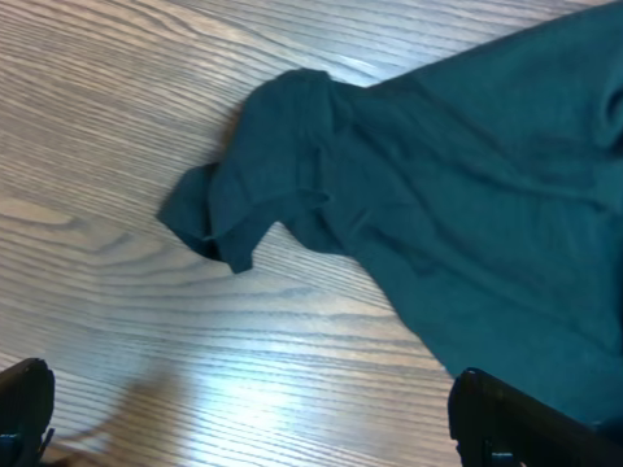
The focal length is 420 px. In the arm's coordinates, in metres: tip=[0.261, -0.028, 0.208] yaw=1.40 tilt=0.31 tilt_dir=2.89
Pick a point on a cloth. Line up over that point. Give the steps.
Cloth: pixel (470, 174)
Spot straight below the gripper: (246, 246)
Offset right in the image ≈ 0.159 m
Offset up in the image ≈ 0.048 m
Image right, in the arm's axes = (cos(yaw), sin(yaw)) = (cos(1.40), sin(1.40)) = (0.170, 0.985)
Image up, in the arm's axes = (-sin(yaw), cos(yaw)) = (-0.985, 0.170)
Move = offset right × image right + offset up × image up = 0.159 × (0.170, 0.985) + 0.048 × (-0.985, 0.170) = (-0.020, 0.165) m
Goal = tip + move = (0.261, -0.028) + (-0.020, 0.165) = (0.241, 0.137) m
Length of the move = √((-0.020)² + 0.165²) = 0.166 m
Lined up already (within 0.02 m)? 0.166 ≥ 0.02, so no
